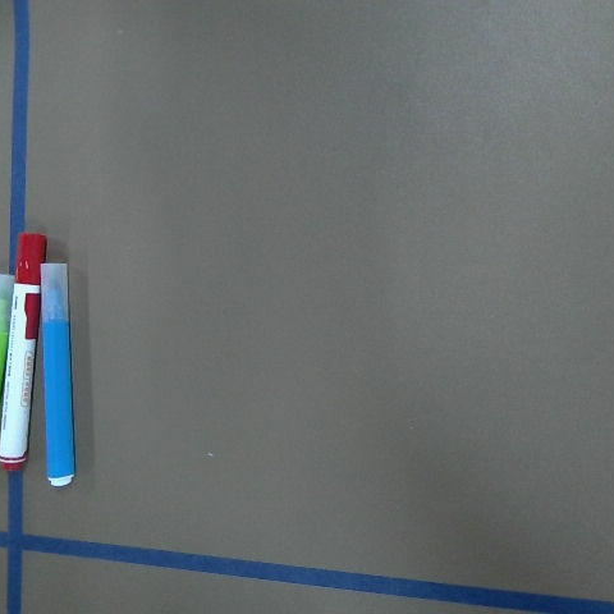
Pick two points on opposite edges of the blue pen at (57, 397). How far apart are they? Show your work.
Real size ≈ 13.2 cm
Endpoints: (53, 263), (61, 484)
Size in the image = √((61 − 53)² + (484 − 263)²) = 221 px
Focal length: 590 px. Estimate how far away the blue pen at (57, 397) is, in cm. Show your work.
Distance from the camera = focal length × real size / size in the image = 590 × 13.2 / 221 = 35.2 cm
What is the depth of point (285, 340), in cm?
33.6
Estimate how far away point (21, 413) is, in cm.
35.7
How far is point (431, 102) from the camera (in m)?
0.32
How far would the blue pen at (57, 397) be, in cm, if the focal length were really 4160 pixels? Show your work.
Distance from the camera = focal length × real size / size in the image = 4160 × 13.2 / 221 = 248.5 cm
